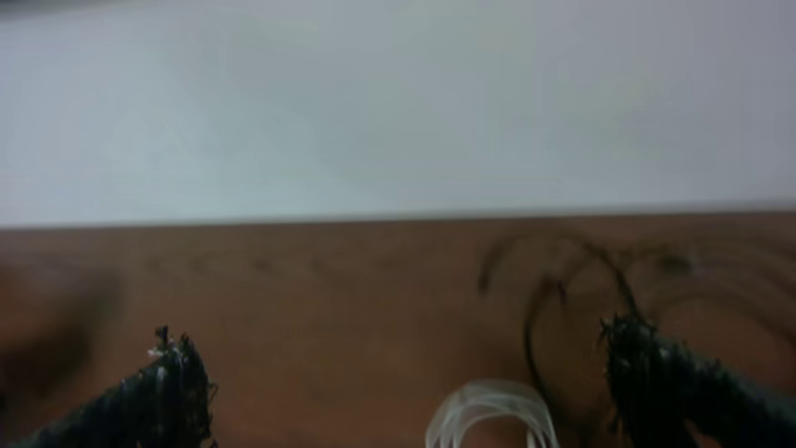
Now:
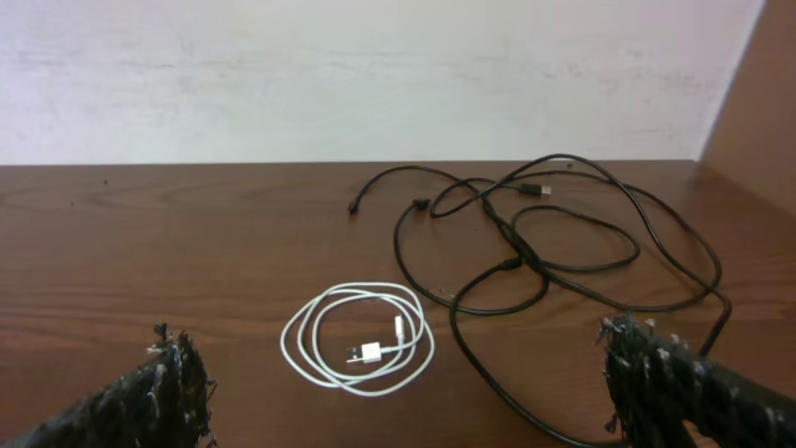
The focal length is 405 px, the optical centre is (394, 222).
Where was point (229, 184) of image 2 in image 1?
[366, 241]
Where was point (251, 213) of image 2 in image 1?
[388, 280]
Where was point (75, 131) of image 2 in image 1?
[241, 192]
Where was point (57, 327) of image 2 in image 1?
[259, 404]
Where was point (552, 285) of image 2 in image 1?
hidden
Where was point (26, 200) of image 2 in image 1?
[216, 260]
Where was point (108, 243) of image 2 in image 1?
[280, 313]
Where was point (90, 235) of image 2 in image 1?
[265, 303]
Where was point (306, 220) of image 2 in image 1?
[438, 292]
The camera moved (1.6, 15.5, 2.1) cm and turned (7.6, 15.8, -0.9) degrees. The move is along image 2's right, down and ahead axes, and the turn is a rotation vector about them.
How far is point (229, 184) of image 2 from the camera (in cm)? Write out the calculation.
In image 1: (366, 241)
Lens distortion: small
Without the rotation = (366, 241) rotated by (-7.6, -15.8, 0.9) degrees = (246, 297)
Parallax in y = 297 - 184 = 113 px
Pixels from centre = 297 - 222 = 75 px
Depth = (focal length * move down - pixels from centre * move ahead) / parallax = (405 * 15.5 - 75 * 2.1) / 113 = (6277.5 - 157.5) / 113 = 6120 / 113 = 54.2 cm
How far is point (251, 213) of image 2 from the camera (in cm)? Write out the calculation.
In image 1: (388, 280)
Lens distortion: small
Without the rotation = (388, 280) rotated by (-7.6, -15.8, 0.9) degrees = (269, 339)
Parallax in y = 339 - 213 = 126 px
Pixels from centre = 339 - 222 = 117 px
Depth = (focal length * move down - pixels from centre * move ahead) / parallax = (405 * 15.5 - 117 * 2.1) / 126 = (6277.5 - 245.7) / 126 = 6031.8 / 126 = 47.9 cm
